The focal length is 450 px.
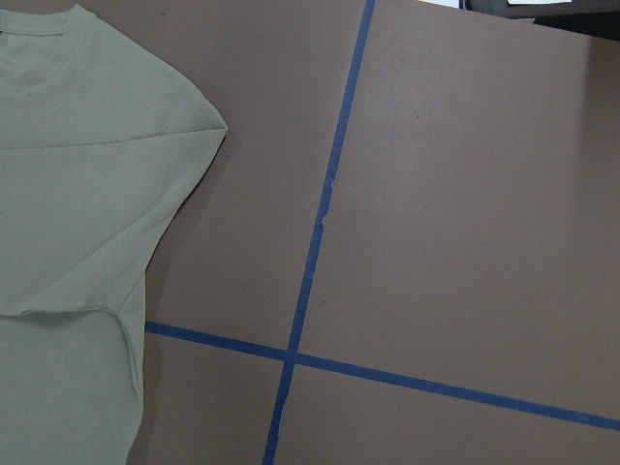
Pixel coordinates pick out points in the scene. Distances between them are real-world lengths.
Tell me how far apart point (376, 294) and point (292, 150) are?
169mm

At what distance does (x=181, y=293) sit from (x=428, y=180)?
0.885ft

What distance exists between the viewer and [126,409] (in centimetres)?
40.7

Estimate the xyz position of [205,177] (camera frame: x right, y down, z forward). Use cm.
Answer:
(-10.6, -5.4, 45.2)

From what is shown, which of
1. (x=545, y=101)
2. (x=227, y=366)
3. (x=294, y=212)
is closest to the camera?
(x=227, y=366)

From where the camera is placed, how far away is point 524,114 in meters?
0.474

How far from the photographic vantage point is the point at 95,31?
0.475 metres

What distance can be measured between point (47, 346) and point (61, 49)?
305 millimetres

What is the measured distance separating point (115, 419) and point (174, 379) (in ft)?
0.204

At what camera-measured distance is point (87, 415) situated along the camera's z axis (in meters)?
0.406

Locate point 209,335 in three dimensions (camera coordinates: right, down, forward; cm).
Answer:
(-9.6, 9.9, 42.3)

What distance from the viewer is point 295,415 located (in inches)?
16.20

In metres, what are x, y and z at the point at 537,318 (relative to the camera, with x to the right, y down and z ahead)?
(0.220, 0.085, 0.435)

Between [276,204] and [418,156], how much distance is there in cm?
15.4

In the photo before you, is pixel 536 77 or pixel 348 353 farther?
pixel 536 77

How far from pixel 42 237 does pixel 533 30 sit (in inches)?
21.99

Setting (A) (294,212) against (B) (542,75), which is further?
(B) (542,75)

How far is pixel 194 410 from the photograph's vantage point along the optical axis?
1.343ft

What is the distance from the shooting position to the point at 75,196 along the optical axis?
1.455 ft

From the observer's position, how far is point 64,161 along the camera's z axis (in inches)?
17.70

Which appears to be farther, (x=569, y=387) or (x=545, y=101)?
(x=545, y=101)

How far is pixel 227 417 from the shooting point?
1.343ft

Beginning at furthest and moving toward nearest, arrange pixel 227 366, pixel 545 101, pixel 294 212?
pixel 545 101 > pixel 294 212 > pixel 227 366
